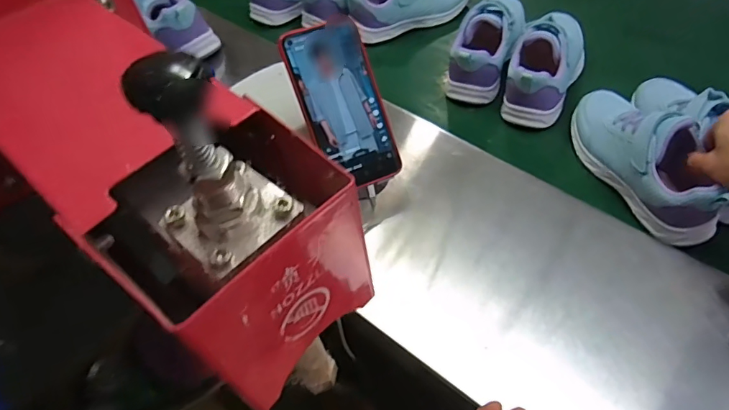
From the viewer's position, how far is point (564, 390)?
446mm

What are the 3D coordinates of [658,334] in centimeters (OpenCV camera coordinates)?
(26.4, 11.6, 41.4)

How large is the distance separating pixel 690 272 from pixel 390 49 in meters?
0.531

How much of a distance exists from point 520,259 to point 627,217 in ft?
0.439

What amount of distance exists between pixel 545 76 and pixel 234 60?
45.0 centimetres

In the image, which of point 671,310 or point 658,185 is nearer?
point 671,310

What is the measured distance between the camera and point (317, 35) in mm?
468

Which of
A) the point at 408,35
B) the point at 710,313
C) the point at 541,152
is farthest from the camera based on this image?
the point at 408,35

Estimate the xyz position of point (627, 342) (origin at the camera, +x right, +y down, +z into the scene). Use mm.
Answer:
(240, 125, 425)

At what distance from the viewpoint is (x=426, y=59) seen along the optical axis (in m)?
0.787

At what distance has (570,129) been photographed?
57.8 centimetres

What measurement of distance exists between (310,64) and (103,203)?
32.9 cm

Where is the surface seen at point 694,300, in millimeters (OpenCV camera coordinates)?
(299, 86, 413)

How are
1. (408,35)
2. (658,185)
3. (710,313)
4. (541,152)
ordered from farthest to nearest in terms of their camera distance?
(408,35) → (541,152) → (658,185) → (710,313)

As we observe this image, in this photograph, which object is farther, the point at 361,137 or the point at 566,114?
the point at 566,114

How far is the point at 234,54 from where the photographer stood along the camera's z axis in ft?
2.449

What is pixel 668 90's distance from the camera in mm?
548

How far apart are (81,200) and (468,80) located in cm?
51.0

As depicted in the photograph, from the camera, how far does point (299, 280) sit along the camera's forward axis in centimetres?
17.6

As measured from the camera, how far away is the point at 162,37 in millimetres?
685

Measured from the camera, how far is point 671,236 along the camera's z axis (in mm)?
465

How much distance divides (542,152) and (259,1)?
0.491m

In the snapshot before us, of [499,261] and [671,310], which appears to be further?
[499,261]
